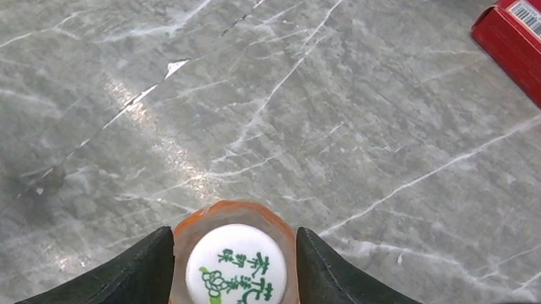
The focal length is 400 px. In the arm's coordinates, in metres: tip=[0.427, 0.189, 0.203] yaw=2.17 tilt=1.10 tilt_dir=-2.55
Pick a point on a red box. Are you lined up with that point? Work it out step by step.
Red box: pixel (528, 33)
Where the gripper would land if lowered vertically: (233, 238)
Offset right in the image ≈ 0.240 m
Offset up in the image ≈ 0.183 m
Image right, in the arm's axes = (cos(yaw), sin(yaw)) = (cos(2.17), sin(2.17)) = (-0.564, 0.826)
Image up, in the arm's axes = (-sin(yaw), cos(yaw)) = (-0.826, -0.564)
Move = offset right × image right + offset up × image up = 0.240 × (-0.564, 0.826) + 0.183 × (-0.826, -0.564) = (-0.287, 0.095) m
New position = tip + move = (0.427, 0.189) + (-0.287, 0.095) = (0.140, 0.284) m
Length of the move = √((-0.287)² + 0.095²) = 0.302 m
Lined up (within 0.02 m)? 0.302 ≥ 0.02, so no
